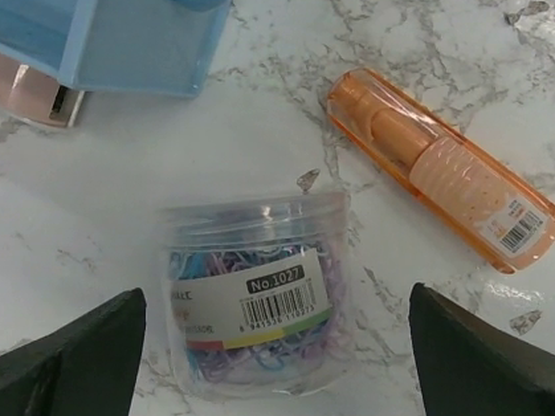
> To get my fingers lined up with the clip tub seen at (254, 308), which way and how far do I move sideways in mm?
5 millimetres to the left
